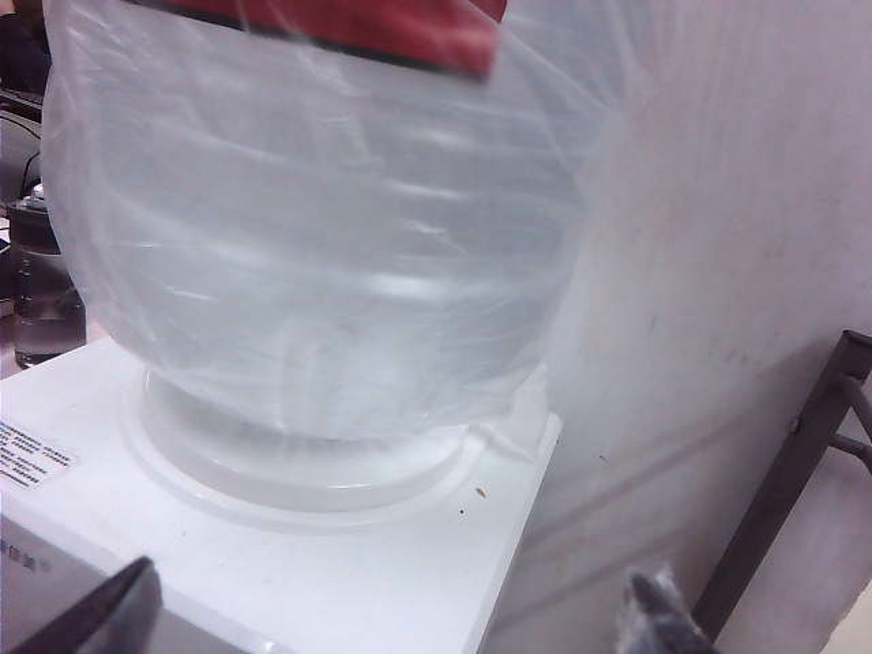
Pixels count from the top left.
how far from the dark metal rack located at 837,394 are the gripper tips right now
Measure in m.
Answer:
approx. 0.377 meters
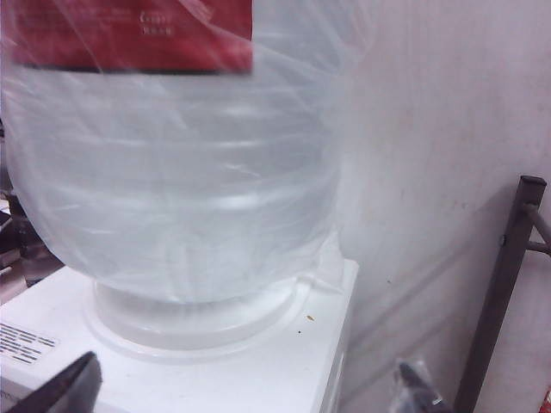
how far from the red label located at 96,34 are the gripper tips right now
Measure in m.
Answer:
approx. 0.181 meters
